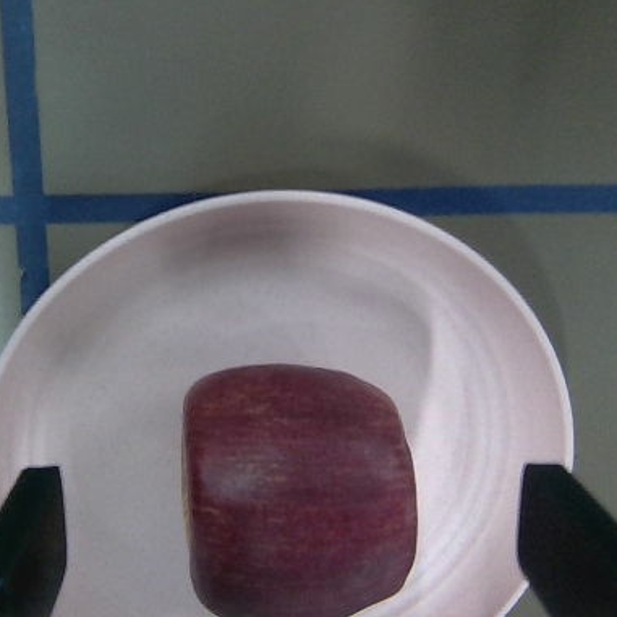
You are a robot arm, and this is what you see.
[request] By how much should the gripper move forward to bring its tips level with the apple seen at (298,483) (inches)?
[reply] 1.4 in
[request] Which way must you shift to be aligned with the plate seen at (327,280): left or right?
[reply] right
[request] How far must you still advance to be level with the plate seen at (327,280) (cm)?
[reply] 10.0 cm
